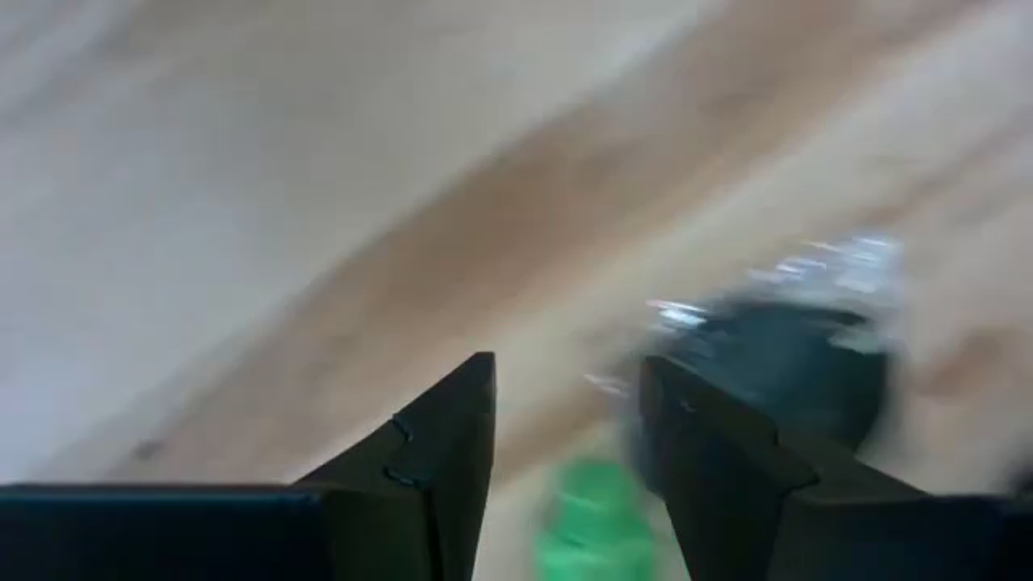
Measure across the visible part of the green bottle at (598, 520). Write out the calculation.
True size ≈ 3.0 cm
Edges: (551, 520), (644, 520)
Size in pixels = 644 − 551 = 93 px
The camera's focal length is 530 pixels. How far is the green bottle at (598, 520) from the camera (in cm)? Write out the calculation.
Distance = focal length × true size ÷ size in pixels = 530 × 3.0 ÷ 93 = 17.1 cm
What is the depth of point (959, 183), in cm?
16.2
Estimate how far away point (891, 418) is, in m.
0.187
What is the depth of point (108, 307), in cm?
13.2
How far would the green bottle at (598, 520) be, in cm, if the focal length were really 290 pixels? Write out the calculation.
Distance = focal length × true size ÷ size in pixels = 290 × 3.0 ÷ 93 = 9.4 cm
